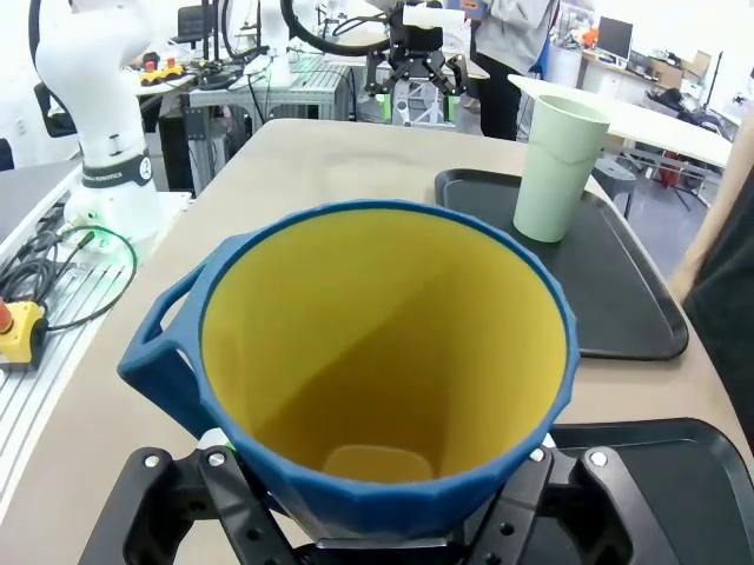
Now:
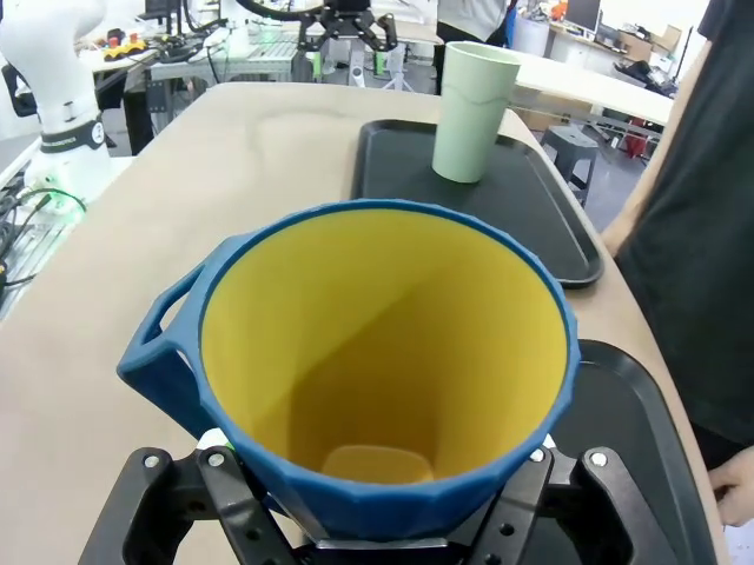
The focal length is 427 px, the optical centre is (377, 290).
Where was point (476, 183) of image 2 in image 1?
[558, 242]
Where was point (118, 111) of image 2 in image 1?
[153, 135]
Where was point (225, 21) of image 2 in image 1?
[266, 49]
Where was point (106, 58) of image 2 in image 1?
[143, 82]
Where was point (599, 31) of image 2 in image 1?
[630, 58]
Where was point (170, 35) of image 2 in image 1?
[207, 61]
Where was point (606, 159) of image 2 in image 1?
[640, 190]
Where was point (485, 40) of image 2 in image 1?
[525, 73]
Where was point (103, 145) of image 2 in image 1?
[150, 181]
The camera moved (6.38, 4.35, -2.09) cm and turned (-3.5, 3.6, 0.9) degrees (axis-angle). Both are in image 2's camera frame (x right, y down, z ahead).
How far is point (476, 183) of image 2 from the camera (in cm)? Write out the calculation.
In image 1: (558, 242)
Lens distortion: too large to triangulate
Estimated depth ~ 51.6 cm
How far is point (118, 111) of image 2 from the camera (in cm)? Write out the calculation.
In image 1: (153, 135)
Lens distortion: too large to triangulate
Estimated depth ~ 216.6 cm
